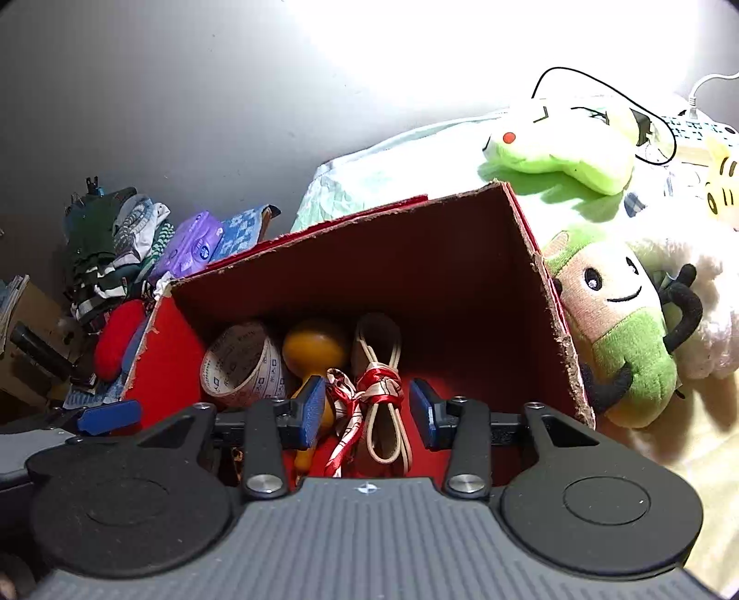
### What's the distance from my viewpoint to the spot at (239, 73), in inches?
Around 19.8 in.

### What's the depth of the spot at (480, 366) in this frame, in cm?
26.1 cm.

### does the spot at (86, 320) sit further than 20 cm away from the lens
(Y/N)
Y

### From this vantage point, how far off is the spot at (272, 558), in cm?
3.7 cm or so.

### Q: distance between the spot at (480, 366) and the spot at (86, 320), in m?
They're about 0.756 m apart.

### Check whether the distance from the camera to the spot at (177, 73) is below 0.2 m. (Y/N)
N

